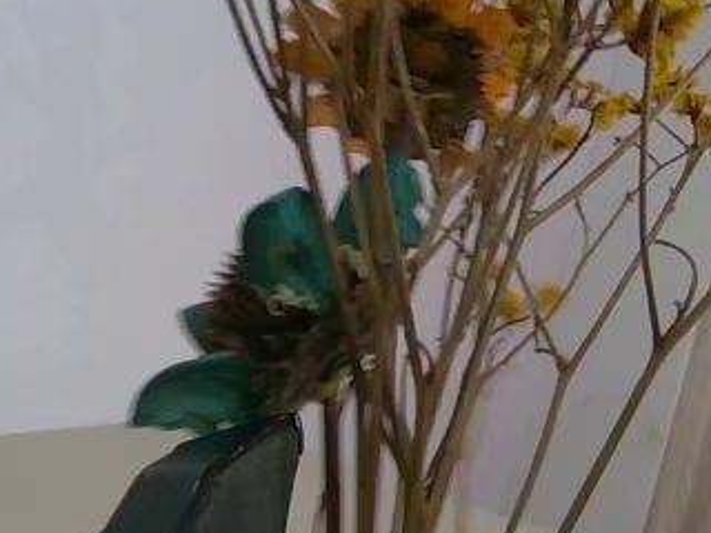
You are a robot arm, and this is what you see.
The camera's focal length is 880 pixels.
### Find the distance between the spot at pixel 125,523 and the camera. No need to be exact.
Depth: 3 inches.

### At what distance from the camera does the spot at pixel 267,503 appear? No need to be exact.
I'd estimate 4 inches.

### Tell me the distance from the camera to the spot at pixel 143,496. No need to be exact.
The camera is 3 inches from the spot at pixel 143,496.

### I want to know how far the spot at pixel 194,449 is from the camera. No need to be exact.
Approximately 3 inches.

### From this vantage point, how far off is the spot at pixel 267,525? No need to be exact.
Estimated at 4 inches.

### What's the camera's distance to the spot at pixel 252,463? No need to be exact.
3 inches from the camera.

